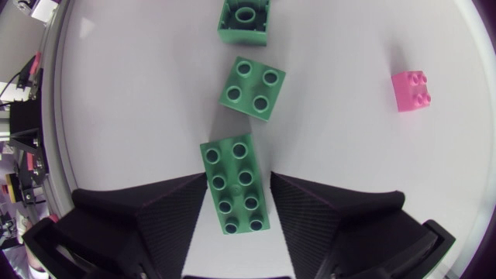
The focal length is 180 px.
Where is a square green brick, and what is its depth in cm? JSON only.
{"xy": [252, 87], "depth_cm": 9.9}
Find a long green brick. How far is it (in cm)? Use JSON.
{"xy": [236, 194], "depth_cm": 9.9}
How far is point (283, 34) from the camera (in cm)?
11.4
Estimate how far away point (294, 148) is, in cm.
11.5
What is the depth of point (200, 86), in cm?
12.2
